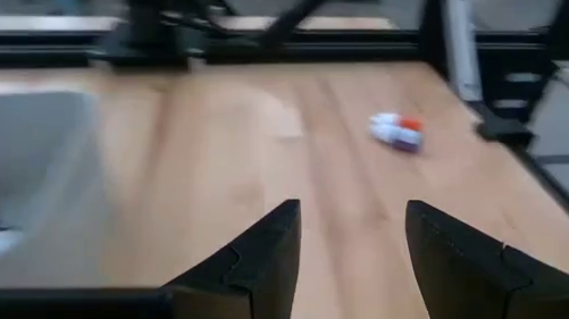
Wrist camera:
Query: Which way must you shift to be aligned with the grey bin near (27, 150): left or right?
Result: Left.
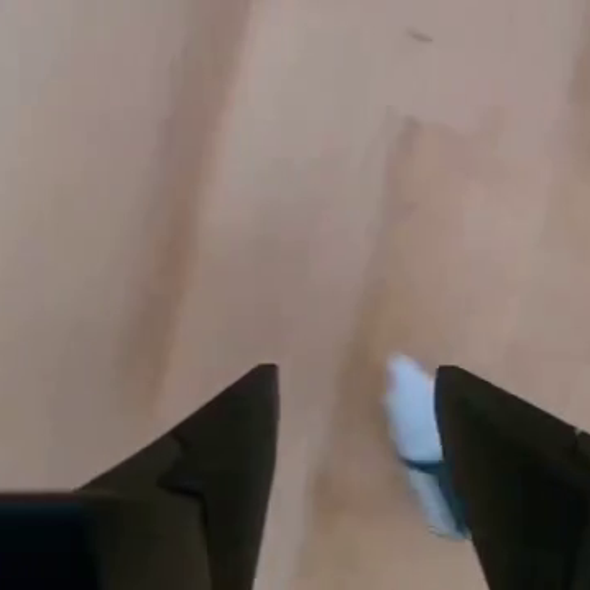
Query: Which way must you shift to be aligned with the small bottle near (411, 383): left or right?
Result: Right.
